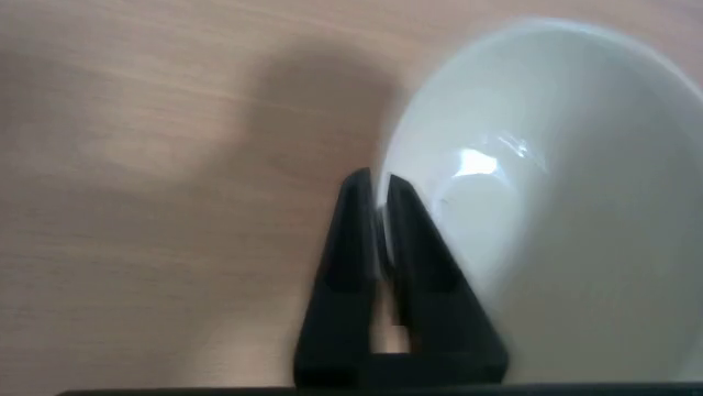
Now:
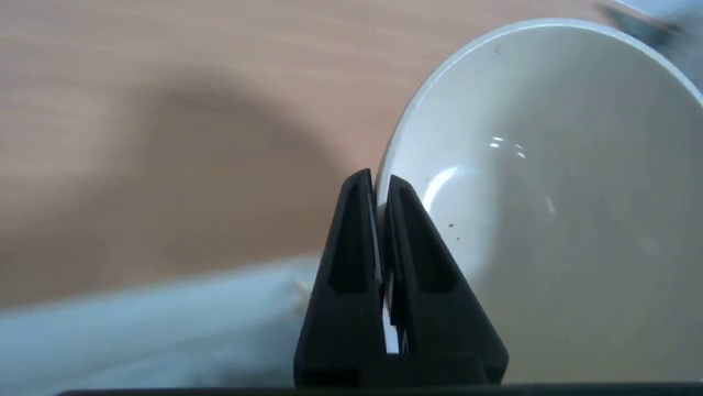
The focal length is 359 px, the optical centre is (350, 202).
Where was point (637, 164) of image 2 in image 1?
out of view
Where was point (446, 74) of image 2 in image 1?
moved
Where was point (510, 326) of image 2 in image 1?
out of view
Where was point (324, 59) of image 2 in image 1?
hidden
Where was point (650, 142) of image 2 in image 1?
out of view
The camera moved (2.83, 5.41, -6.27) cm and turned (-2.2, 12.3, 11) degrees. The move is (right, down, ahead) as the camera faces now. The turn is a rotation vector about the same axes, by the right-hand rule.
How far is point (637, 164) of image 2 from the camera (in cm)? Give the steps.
In image 1: out of view, so can't triangulate
Depth by eye ≈ 15.0 cm
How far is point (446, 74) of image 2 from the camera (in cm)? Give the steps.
In image 1: it moved, so can't triangulate
Depth by eye ≈ 12.2 cm
